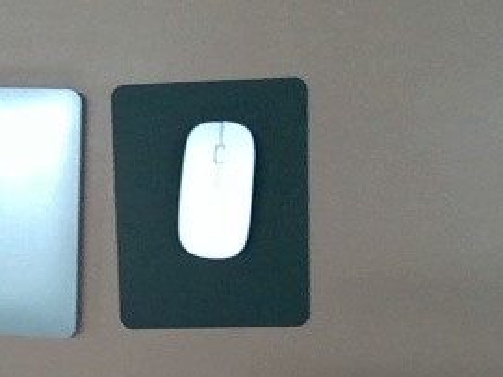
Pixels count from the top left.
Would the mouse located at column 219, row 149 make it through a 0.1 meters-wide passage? yes
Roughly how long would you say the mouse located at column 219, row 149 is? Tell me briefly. The actual length of the mouse located at column 219, row 149 is close to 0.113 meters.
